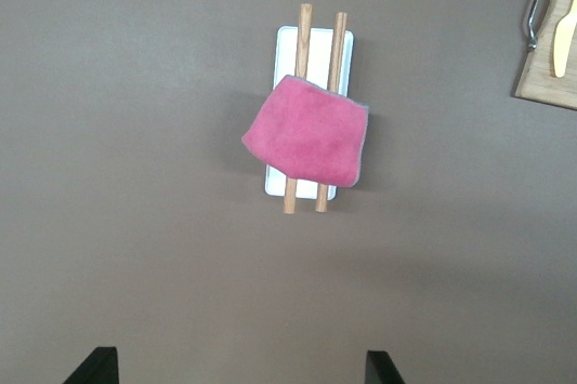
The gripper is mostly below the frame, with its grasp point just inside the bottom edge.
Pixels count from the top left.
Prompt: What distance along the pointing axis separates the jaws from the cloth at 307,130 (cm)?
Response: 34 cm more.

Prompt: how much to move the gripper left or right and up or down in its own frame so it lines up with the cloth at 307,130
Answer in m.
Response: Move 0.05 m right and 0.13 m up.

